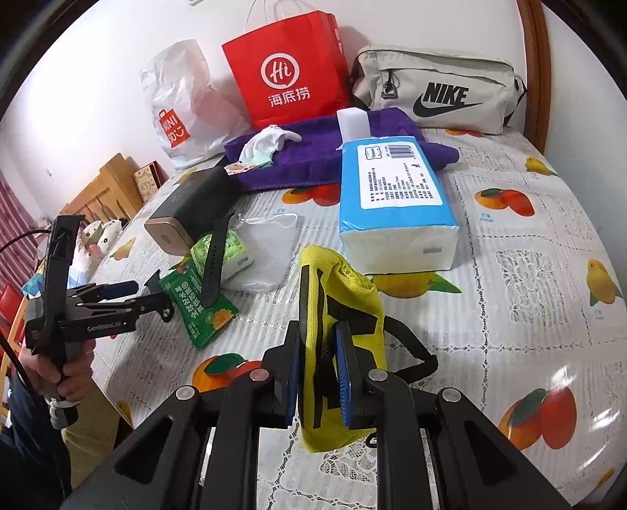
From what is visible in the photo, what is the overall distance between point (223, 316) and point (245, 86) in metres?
0.50

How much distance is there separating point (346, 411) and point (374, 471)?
9.6 centimetres

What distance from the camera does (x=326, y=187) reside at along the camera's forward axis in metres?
0.30

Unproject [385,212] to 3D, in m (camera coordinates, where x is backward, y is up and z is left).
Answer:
(-0.166, 0.039, -0.048)

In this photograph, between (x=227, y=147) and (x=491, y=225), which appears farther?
(x=227, y=147)

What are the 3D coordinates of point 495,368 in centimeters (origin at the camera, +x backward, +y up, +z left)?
(-12.6, -7.1, -12.5)

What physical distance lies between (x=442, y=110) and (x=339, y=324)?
1.486 feet

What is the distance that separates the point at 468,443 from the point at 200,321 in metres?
0.22

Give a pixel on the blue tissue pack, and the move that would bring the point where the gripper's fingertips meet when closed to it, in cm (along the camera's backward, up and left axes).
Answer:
(396, 204), offset (-3.9, 8.3, -5.6)

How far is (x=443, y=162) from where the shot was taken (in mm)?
262

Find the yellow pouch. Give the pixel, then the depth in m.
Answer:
[341,314], 0.123 m

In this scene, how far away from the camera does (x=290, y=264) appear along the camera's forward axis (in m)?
0.23

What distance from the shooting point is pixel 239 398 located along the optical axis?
6.2 centimetres

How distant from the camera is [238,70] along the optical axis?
0.38 meters

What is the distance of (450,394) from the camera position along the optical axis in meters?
0.06

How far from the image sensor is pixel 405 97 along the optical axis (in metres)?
0.35

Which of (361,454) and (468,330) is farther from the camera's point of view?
(468,330)

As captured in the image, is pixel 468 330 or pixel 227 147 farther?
pixel 227 147

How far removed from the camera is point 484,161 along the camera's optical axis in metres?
0.28

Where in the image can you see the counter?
(529, 243)
